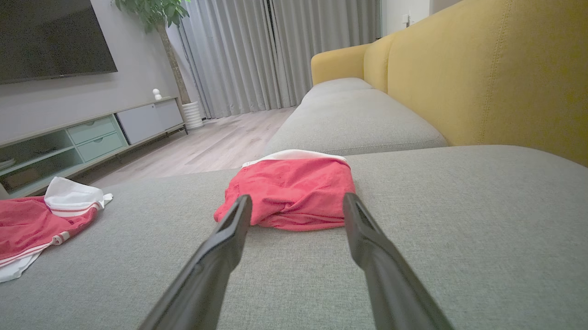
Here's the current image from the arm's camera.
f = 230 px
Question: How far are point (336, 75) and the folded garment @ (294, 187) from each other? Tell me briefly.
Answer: Straight-line distance, point (336, 75) to the folded garment @ (294, 187): 267 cm.

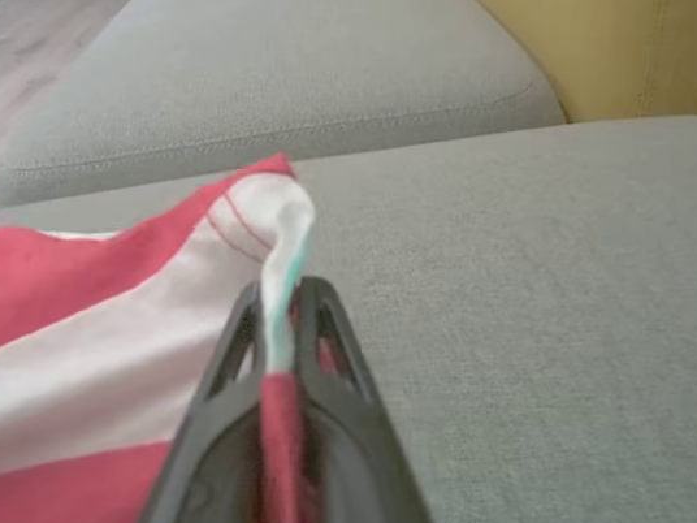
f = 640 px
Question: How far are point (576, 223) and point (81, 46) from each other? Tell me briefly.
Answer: Straight-line distance, point (576, 223) to point (81, 46): 230 cm.

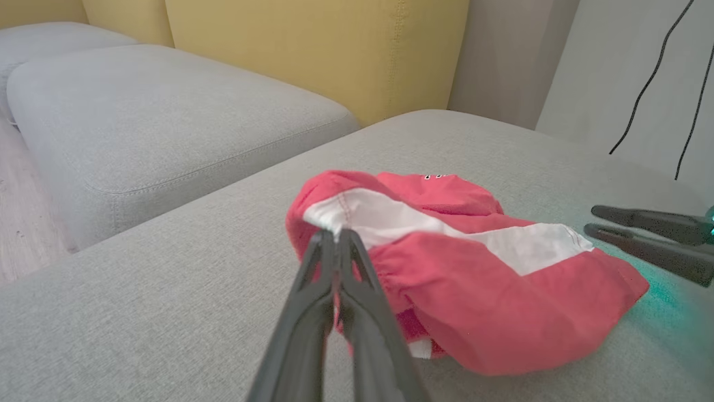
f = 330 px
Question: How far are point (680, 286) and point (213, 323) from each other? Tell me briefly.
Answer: Straight-line distance, point (680, 286) to point (213, 323): 41 cm.

